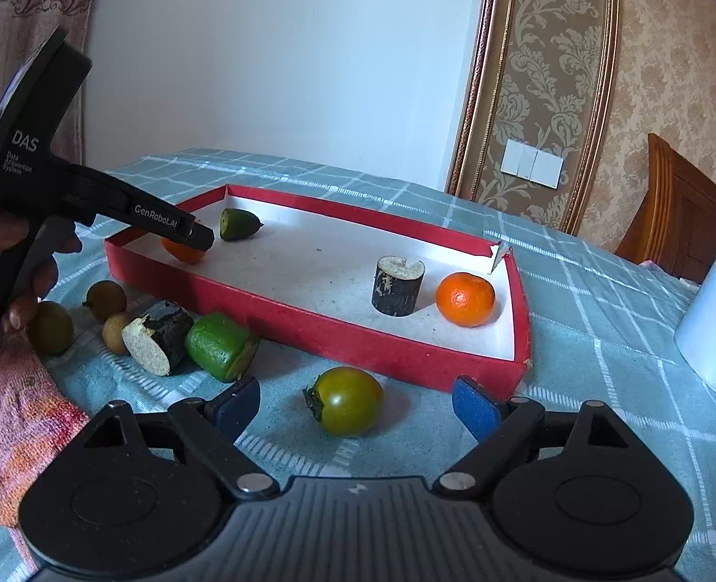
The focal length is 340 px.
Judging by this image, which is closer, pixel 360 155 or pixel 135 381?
pixel 135 381

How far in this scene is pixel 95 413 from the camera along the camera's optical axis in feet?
0.432

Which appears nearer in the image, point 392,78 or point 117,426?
point 117,426

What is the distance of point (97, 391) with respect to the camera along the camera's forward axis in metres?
0.144

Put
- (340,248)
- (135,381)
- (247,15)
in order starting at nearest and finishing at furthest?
(135,381) < (340,248) < (247,15)

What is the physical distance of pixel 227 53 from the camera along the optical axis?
74.7 centimetres

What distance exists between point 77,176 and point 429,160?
87.7 centimetres

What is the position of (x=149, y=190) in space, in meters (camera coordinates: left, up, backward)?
(0.309, 0.150, -0.429)

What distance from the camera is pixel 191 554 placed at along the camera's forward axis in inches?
1.38

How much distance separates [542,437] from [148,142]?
1184 mm

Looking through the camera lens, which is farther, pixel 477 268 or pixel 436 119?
pixel 436 119

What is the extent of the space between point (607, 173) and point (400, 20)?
2.414ft

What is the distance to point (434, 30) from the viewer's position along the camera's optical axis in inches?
27.29

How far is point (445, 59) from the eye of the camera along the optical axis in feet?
2.406

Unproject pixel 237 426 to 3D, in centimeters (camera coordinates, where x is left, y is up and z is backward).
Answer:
(3.9, -4.3, -10.0)

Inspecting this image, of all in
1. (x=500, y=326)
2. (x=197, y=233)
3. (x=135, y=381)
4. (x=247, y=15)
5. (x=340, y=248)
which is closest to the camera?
(x=135, y=381)

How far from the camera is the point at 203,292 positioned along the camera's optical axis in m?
0.202

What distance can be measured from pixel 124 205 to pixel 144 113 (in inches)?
40.14

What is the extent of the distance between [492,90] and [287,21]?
1.841 feet

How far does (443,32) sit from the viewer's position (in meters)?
0.693

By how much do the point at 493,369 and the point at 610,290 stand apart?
34.8cm

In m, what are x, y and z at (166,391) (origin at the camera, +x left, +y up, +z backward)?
(0.102, -0.053, -0.158)

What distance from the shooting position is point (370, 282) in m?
0.287
